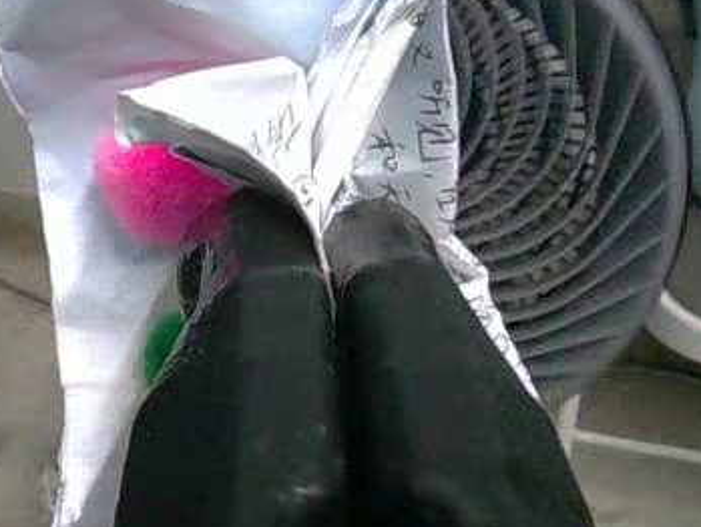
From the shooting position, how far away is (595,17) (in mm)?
314

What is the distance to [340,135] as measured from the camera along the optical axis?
0.09m

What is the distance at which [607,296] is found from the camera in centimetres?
35.6

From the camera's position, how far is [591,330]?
0.36 metres

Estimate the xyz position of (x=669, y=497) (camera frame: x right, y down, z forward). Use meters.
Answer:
(0.388, 0.286, 1.082)

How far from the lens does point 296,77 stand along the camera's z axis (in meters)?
0.09

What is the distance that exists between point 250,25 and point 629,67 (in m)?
0.25

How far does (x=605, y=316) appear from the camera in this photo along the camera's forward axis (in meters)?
0.36

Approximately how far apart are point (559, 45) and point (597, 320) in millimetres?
117

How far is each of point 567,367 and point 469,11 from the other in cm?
15.7

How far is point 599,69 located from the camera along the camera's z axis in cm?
32.3

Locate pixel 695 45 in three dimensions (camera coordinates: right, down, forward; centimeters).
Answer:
(38.2, -24.5, 93.7)

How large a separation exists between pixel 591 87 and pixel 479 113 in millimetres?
44

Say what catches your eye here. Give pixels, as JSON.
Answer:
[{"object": "crumpled white wrapper", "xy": [205, 103]}]

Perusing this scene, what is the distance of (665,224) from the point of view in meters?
0.34
